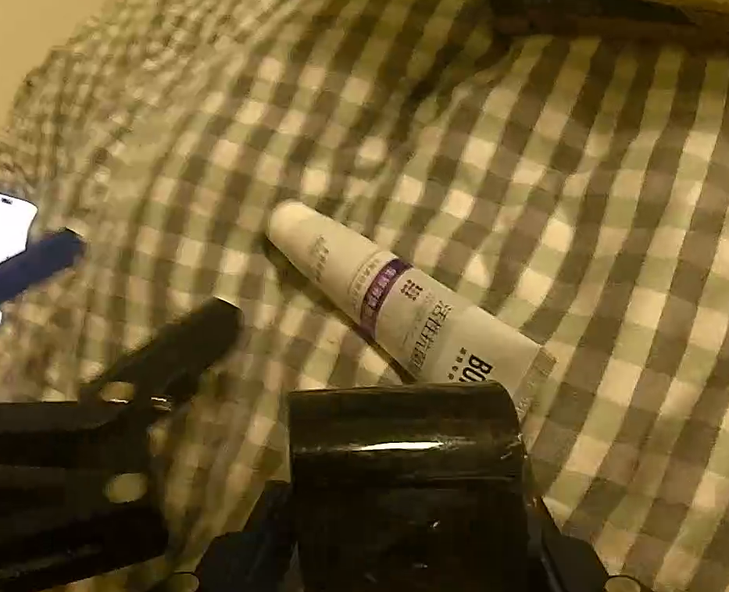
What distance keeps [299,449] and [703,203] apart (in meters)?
0.12

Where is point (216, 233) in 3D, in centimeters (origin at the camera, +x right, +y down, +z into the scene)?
(-5.5, -2.4, 17.3)

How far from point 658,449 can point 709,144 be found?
0.09 metres

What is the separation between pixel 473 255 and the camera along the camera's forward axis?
0.455 ft

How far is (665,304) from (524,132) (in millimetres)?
72

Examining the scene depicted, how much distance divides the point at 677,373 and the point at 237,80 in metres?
0.18

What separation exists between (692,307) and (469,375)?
5.8 cm

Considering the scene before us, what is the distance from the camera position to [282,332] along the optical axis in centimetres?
16.0

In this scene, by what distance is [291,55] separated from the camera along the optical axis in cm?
17.1

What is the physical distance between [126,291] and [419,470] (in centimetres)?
13.6

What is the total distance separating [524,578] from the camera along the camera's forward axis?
0.08m

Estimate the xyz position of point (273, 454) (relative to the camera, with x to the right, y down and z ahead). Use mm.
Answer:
(-29, 49, 144)

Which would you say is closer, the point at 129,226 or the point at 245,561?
the point at 245,561

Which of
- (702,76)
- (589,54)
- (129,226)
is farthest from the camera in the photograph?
(129,226)

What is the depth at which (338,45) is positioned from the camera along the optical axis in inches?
6.68

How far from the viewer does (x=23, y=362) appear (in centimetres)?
21.8

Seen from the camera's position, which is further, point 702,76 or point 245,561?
point 702,76

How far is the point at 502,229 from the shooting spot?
0.456ft

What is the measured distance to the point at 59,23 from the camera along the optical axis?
53.4 cm

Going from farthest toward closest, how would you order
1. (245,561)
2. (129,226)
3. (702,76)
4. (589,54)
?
1. (129,226)
2. (589,54)
3. (702,76)
4. (245,561)

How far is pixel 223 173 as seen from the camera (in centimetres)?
16.8

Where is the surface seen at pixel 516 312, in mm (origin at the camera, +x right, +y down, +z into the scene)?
(40, 4, 124)

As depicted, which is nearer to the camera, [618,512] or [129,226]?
[618,512]
